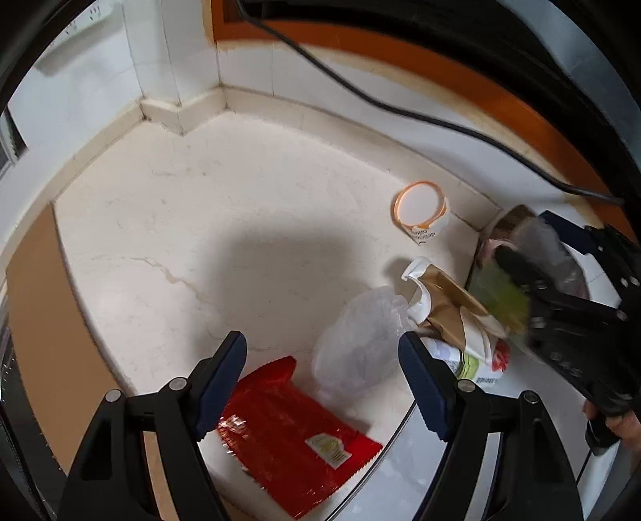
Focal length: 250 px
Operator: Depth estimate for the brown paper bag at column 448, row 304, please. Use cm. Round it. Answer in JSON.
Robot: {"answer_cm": 14}
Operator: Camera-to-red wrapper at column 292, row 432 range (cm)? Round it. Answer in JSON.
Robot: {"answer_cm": 13}
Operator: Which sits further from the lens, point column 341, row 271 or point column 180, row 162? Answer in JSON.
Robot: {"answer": "point column 180, row 162"}
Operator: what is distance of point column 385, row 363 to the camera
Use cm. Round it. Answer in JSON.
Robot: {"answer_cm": 12}
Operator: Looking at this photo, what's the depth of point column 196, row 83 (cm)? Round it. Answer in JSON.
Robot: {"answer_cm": 24}
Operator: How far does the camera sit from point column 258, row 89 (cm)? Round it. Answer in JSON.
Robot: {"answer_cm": 25}
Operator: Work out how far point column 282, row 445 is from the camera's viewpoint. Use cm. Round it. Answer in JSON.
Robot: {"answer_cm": 13}
